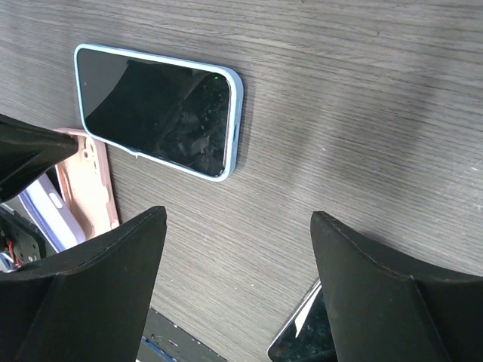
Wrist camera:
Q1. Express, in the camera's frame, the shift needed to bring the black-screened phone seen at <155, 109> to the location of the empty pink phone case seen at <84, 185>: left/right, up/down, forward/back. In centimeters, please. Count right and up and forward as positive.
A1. [-10.3, -5.5, 9.5]

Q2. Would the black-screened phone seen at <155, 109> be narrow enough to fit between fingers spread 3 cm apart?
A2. no

